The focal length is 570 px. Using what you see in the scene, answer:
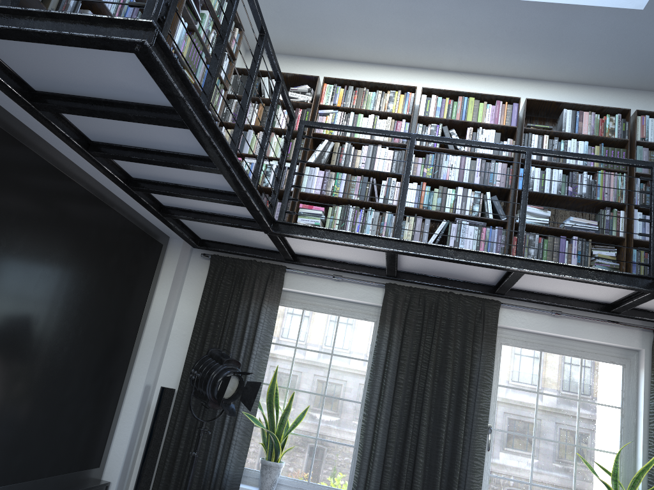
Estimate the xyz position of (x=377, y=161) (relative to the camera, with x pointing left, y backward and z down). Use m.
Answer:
(-0.44, -4.89, -0.53)

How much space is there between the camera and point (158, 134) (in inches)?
116

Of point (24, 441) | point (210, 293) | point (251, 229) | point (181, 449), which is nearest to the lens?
point (24, 441)

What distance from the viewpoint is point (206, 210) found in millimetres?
4134

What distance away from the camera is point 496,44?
4.89 m

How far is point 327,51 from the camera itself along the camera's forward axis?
547 centimetres

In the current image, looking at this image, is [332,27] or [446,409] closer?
[446,409]

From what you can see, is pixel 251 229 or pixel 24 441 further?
pixel 251 229

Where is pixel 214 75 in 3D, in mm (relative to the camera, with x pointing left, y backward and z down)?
(529, -2656, -689)

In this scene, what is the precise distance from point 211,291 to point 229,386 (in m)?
1.04

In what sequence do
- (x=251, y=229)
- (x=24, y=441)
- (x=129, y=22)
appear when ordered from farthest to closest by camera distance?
1. (x=251, y=229)
2. (x=24, y=441)
3. (x=129, y=22)

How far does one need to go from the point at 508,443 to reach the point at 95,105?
3853mm

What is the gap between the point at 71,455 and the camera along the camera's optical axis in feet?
12.6

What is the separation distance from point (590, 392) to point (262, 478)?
2.68 metres

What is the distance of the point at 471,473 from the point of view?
13.7ft

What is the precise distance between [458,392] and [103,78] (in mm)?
3379

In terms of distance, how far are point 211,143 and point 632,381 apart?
3.83 m

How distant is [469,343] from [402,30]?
273 cm

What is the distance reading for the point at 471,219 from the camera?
468cm

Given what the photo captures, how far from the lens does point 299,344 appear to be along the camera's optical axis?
4.88m

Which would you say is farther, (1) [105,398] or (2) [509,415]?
(2) [509,415]

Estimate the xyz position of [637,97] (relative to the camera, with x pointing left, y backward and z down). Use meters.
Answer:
(-2.80, -5.11, -1.13)

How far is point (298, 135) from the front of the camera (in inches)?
170
